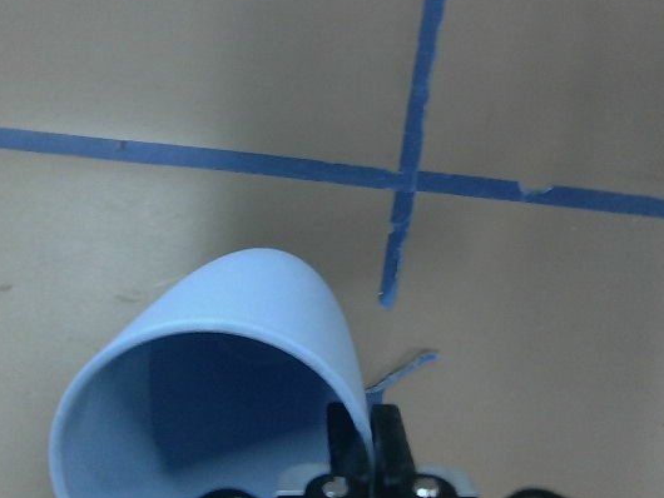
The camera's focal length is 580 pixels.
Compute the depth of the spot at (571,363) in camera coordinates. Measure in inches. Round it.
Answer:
approx. 12 inches
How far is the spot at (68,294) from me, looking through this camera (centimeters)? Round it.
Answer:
approx. 29 centimeters
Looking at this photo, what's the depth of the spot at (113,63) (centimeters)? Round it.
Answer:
approx. 27 centimeters
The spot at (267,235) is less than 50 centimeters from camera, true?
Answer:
yes
